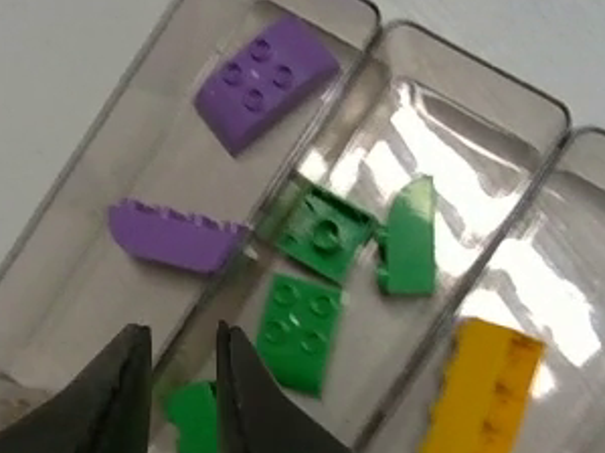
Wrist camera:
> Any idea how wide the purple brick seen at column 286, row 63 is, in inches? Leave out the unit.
1.3
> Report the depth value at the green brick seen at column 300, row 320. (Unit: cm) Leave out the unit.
33.3
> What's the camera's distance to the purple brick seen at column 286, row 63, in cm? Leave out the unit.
34.6
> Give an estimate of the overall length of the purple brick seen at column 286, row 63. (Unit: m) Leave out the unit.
0.062
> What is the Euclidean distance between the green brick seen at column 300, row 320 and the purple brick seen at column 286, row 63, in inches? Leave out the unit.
4.4
